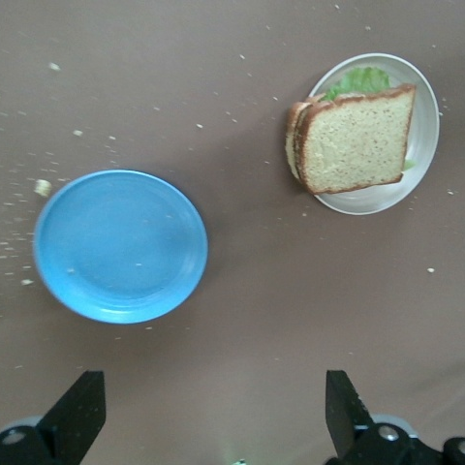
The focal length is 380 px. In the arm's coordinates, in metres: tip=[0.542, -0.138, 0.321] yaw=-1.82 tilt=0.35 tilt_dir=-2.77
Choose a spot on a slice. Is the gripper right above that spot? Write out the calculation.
Slice: pixel (350, 147)
Where the gripper would land: (176, 197)
Gap right in the picture: about 0.197 m
Gap up in the picture: about 0.054 m
Picture right, in the arm's axes = (cos(yaw), sin(yaw)) = (cos(-1.82), sin(-1.82)) = (-0.247, -0.969)
Picture up, in the arm's axes = (-sin(yaw), cos(yaw)) = (0.969, -0.247)
Move = gap right * picture right + gap up * picture up = 0.197 * (-0.247, -0.969) + 0.054 * (0.969, -0.247) = (0.004, -0.204) m
Target = tip + move = (0.542, -0.138) + (0.004, -0.204) = (0.546, -0.342) m
Length of the move = sqrt(0.004^2 + (-0.204)^2) = 0.204 m
Lined up (within 0.02 m)? 0.204 >= 0.02, so no
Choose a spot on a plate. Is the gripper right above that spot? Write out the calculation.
Plate: pixel (119, 247)
Where the gripper would land: (176, 197)
Gap right in the picture: about -0.075 m
Gap up in the picture: about -0.061 m
Picture right, in the arm's axes = (cos(yaw), sin(yaw)) = (cos(-1.82), sin(-1.82)) = (-0.247, -0.969)
Picture up, in the arm's axes = (-sin(yaw), cos(yaw)) = (0.969, -0.247)
Move = gap right * picture right + gap up * picture up = -0.075 * (-0.247, -0.969) + (-0.061) * (0.969, -0.247) = (-0.041, 0.088) m
Target = tip + move = (0.542, -0.138) + (-0.041, 0.088) = (0.501, -0.050) m
Length of the move = sqrt((-0.041)^2 + 0.088^2) = 0.097 m
Lined up (within 0.02 m)? 0.097 >= 0.02, so no
